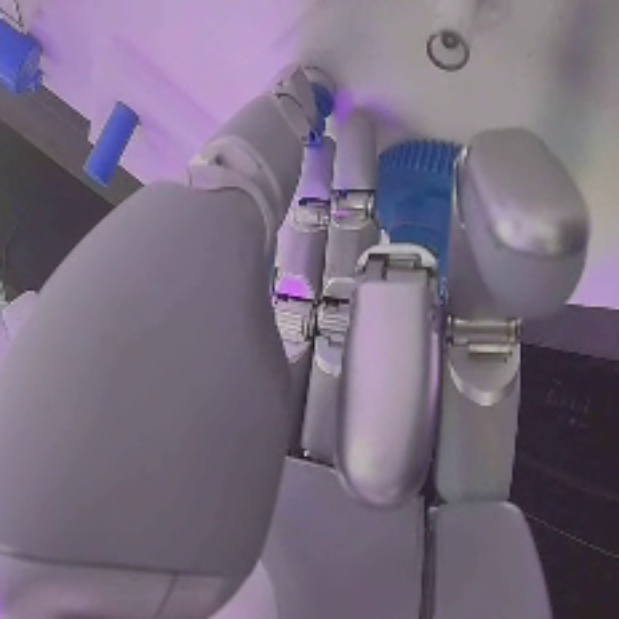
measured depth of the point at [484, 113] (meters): 0.097
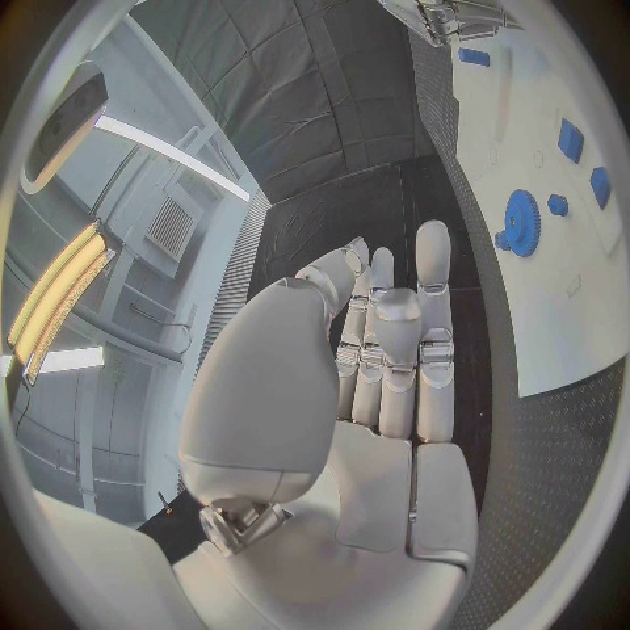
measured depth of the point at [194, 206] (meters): 1.665
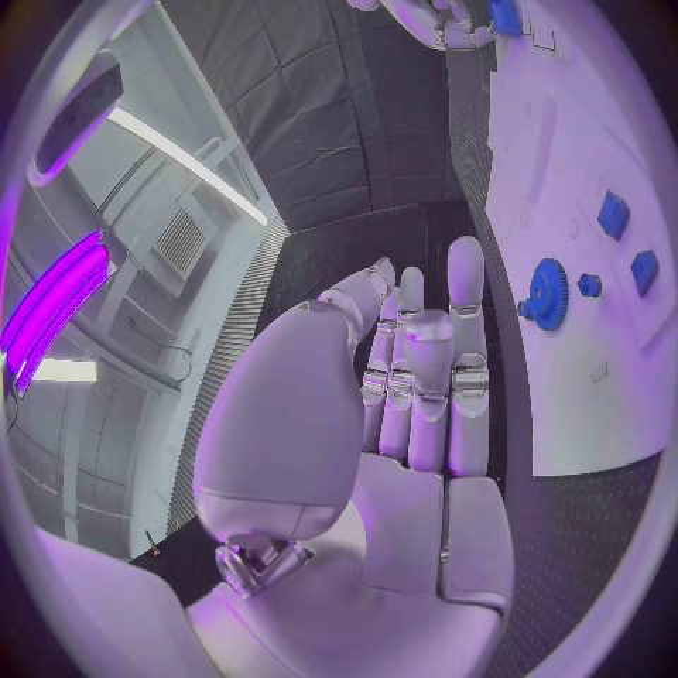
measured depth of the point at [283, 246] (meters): 1.305
